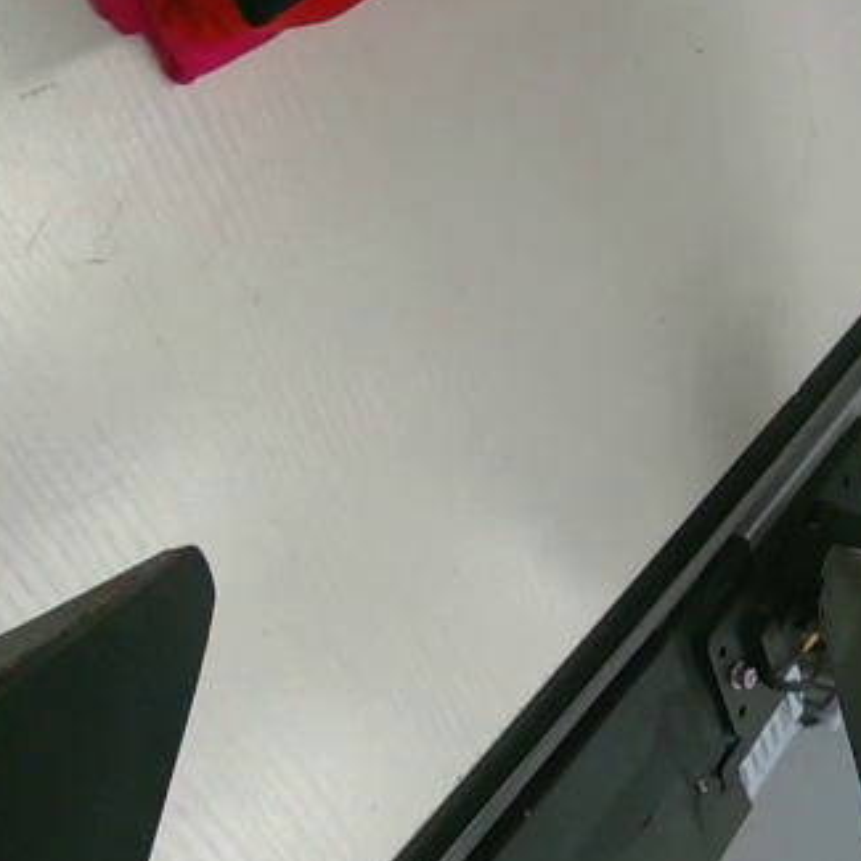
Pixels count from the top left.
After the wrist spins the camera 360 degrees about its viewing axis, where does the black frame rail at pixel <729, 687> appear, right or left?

right

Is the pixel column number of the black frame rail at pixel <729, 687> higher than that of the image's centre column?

yes

